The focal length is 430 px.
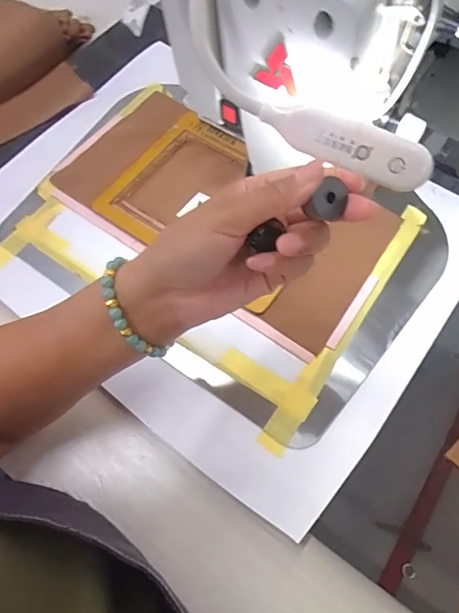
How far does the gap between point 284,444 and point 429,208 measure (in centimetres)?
29.4

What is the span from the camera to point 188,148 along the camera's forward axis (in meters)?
0.511

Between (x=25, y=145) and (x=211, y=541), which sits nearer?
(x=211, y=541)

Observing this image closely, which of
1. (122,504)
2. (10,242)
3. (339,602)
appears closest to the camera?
(339,602)

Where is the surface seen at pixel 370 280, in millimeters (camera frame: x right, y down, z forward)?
(142, -26, 425)

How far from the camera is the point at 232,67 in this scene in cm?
29.7

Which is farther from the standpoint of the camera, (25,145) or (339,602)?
(25,145)

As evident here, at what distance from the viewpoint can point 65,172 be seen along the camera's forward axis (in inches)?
20.30

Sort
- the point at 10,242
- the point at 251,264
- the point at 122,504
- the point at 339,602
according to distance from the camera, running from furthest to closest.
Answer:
the point at 10,242
the point at 122,504
the point at 339,602
the point at 251,264

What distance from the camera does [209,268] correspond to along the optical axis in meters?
0.245

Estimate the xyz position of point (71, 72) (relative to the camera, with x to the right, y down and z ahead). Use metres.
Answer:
(-0.203, -0.302, 0.565)

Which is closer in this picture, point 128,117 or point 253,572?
point 253,572

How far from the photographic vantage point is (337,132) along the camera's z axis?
254mm

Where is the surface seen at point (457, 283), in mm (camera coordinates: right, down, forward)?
(231, -23, 423)

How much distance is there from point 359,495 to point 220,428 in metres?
0.128

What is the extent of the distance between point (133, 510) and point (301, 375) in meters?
0.185

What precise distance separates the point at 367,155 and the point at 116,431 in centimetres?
30.9

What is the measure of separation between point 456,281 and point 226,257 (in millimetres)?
294

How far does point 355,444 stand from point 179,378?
0.163 m

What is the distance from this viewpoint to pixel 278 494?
358 mm

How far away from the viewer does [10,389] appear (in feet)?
1.066

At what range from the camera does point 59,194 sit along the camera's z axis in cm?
49.4

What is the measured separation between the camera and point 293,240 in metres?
0.236
